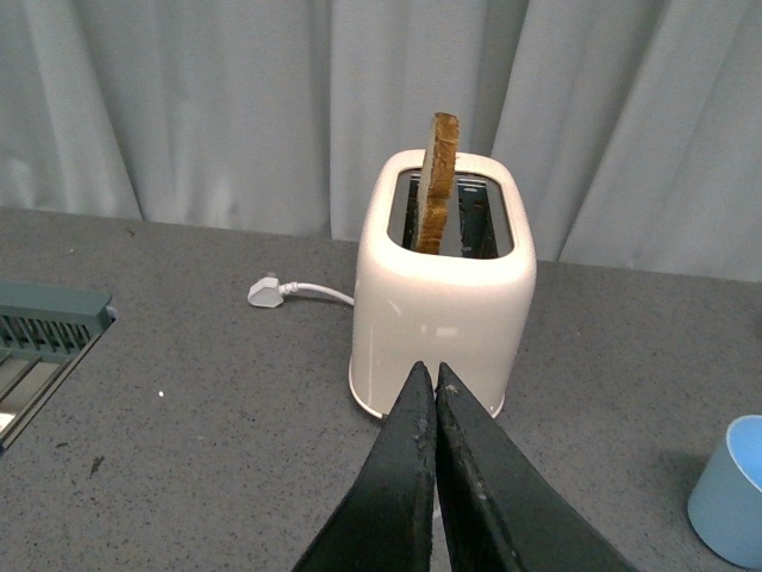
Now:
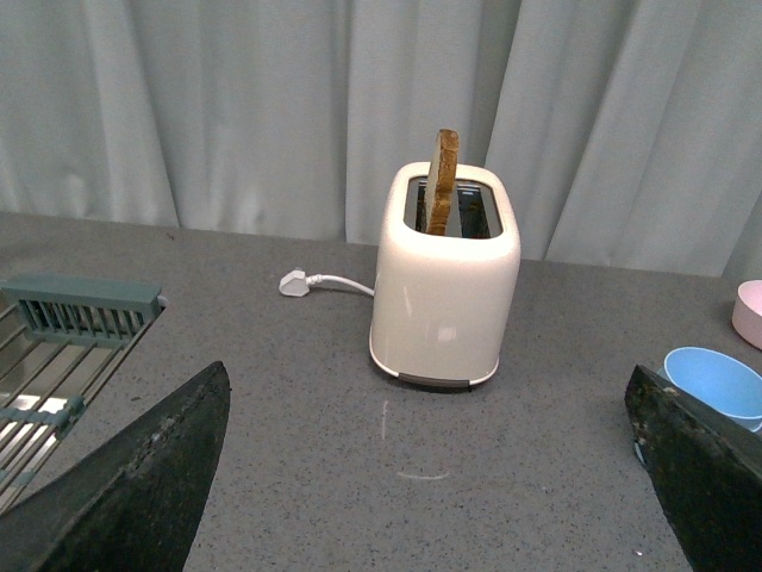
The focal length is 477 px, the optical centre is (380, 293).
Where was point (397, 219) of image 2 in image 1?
[379, 231]
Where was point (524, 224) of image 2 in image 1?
[536, 220]
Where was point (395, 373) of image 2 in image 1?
[378, 414]
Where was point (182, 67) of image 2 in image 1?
[133, 32]
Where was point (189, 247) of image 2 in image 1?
[151, 244]
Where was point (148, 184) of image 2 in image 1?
[103, 171]
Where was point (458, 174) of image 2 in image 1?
[460, 167]
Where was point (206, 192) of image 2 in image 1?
[171, 180]
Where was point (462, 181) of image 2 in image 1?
[464, 175]
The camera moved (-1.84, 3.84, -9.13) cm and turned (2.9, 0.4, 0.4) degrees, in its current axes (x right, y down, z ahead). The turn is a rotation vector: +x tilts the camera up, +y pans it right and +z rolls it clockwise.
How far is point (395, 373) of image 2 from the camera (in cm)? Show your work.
Match in image 1: (378, 414)
Lens distortion: small
Corrected for the turn = (378, 414) rotated by (-2.9, -0.4, -0.4) degrees = (376, 440)
Parallax in y = 440 - 373 = 67 px
Pixels from centre = 440 - 293 = 147 px
Depth = (focal length × move down - pixels from centre × move ahead) / parallax = (477 × 3.84 - 147 × (-9.13)) / 67 = (1831.68 - (-1342.11)) / 67 = 3173.79 / 67 = 47.4 cm
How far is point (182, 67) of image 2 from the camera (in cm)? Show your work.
Match in image 1: (133, 32)
Lens distortion: small
Corrected for the turn = (133, 32) rotated by (-2.9, -0.4, -0.4) degrees = (133, 63)
Parallax in x = 133 - 182 = -49 px
Pixels from centre = 133 - 380 = -247 px
Depth = (focal length × move right - pixels from centre × move ahead) / parallax = (477 × (-1.84) - (-247) × (-9.13)) / (-49) = (-877.68 - 2255.11) / (-49) = -3132.79 / (-49) = 63.9 cm
